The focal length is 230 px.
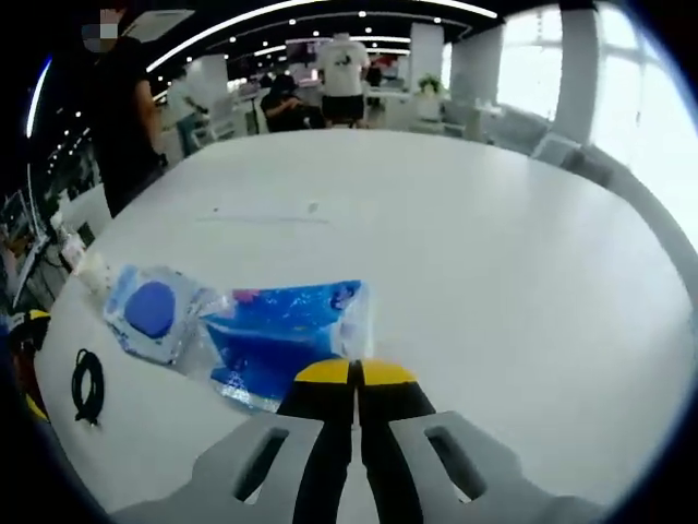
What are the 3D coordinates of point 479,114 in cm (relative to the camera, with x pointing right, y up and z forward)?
(134.8, 154.1, 185.2)

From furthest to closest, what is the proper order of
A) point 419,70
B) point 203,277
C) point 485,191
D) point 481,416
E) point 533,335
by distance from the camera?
1. point 419,70
2. point 485,191
3. point 203,277
4. point 533,335
5. point 481,416

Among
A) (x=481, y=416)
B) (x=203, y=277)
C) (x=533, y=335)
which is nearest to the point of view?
(x=481, y=416)

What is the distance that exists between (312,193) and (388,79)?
547.6 centimetres

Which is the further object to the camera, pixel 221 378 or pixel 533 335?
pixel 533 335

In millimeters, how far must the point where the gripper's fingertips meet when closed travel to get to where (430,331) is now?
96

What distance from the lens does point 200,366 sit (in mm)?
171

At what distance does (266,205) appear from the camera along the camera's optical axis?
1.225 ft

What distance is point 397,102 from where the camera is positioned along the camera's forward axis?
2.29 metres

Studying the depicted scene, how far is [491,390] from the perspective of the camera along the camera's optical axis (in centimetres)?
15.1

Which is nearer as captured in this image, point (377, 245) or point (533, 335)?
point (533, 335)

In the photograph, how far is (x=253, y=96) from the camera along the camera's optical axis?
253.8 cm

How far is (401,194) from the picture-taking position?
0.39 metres

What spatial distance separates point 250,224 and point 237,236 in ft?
0.10

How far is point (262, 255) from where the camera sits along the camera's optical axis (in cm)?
28.3

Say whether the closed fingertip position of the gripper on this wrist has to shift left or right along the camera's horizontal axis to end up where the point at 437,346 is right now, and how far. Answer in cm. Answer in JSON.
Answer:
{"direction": "right", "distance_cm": 6.5}

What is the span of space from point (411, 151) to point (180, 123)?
134.76 inches

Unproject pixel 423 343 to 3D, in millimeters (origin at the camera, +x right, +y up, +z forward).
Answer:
(64, -77, 193)

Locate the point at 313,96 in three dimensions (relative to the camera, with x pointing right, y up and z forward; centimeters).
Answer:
(-41.9, 169.9, 198.0)

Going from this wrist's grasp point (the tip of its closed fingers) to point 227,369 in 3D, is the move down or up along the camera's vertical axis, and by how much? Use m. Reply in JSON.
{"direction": "down", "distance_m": 0.033}

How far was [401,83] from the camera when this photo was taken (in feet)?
13.40

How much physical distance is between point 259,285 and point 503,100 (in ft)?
14.34

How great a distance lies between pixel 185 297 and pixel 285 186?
288mm

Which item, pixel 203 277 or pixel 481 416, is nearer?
pixel 481 416

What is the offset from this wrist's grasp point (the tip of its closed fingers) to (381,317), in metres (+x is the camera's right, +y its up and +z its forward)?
(0.015, -0.001, 0.088)

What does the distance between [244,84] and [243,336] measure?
3701 millimetres

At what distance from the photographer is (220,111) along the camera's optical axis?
237.4 cm
